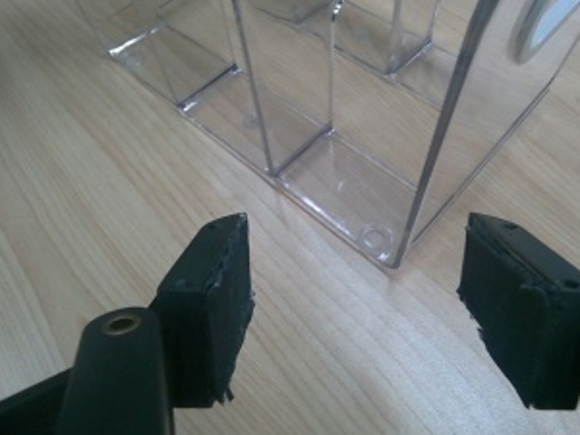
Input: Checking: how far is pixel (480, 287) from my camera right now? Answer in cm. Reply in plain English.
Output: Its depth is about 8.7cm.
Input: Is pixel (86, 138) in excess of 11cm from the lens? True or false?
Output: true
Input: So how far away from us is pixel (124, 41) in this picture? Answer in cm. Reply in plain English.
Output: Approximately 29.6cm.
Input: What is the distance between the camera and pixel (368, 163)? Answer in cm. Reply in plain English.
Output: Roughly 22.7cm from the viewpoint.
